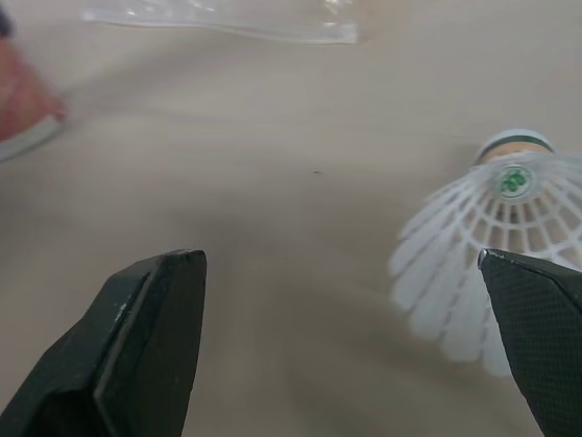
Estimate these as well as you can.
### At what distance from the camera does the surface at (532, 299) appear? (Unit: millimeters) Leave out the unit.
77

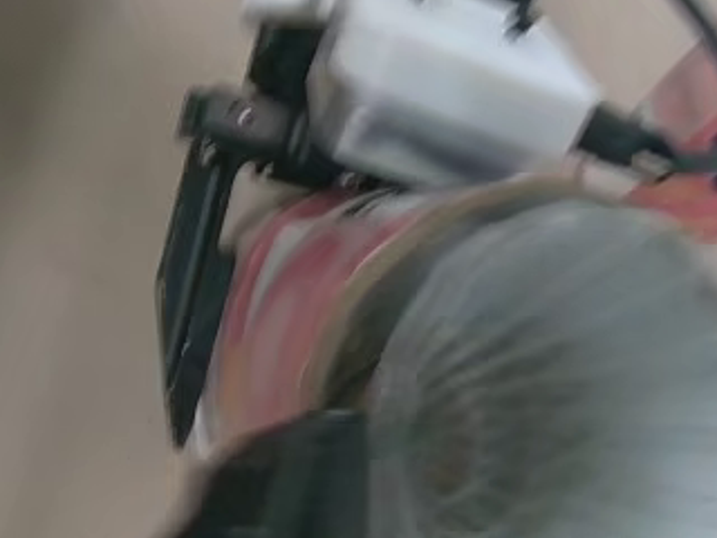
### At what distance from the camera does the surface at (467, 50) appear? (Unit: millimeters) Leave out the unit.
169

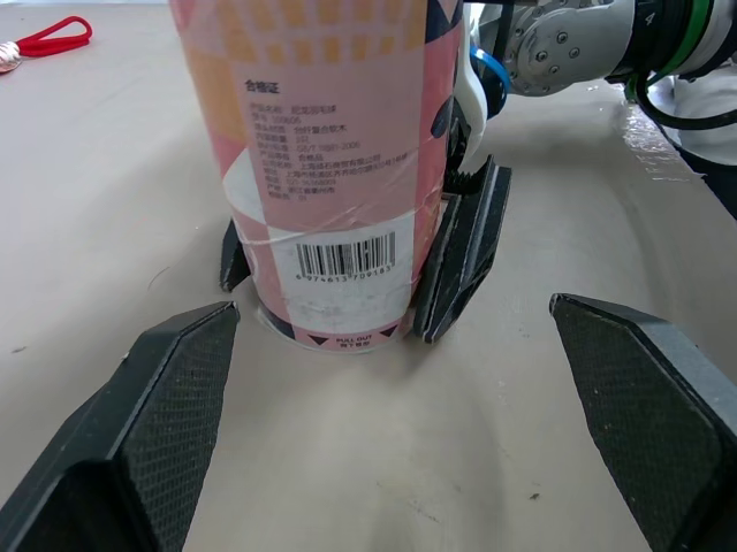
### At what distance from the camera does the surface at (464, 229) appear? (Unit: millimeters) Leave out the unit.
150

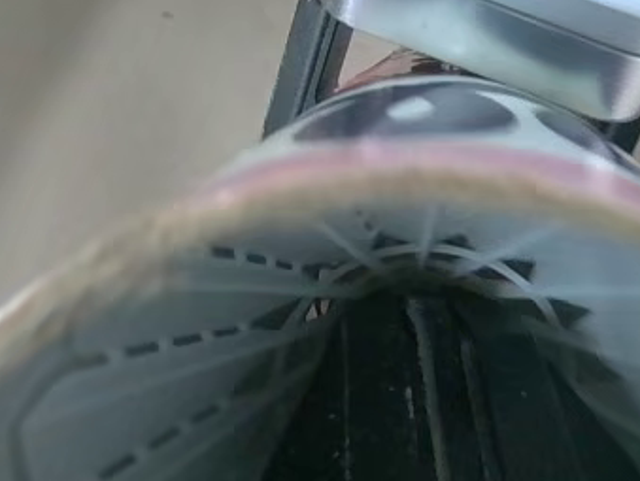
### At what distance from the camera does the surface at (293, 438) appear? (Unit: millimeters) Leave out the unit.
64

